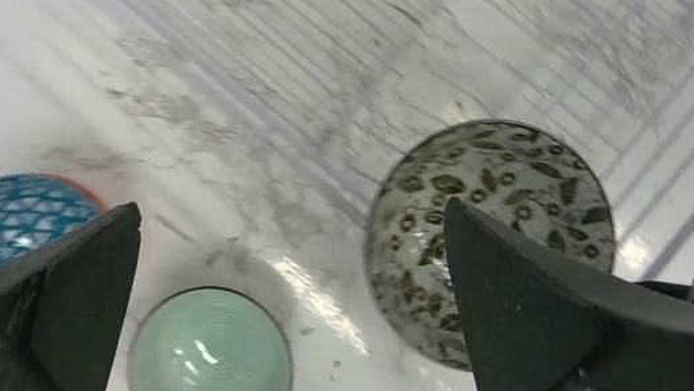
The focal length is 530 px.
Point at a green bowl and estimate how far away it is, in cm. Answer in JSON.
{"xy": [212, 374], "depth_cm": 39.5}
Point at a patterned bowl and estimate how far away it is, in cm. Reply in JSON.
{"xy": [14, 213], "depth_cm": 38.0}
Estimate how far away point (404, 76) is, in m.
0.411
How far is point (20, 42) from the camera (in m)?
0.429
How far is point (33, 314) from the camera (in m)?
0.090
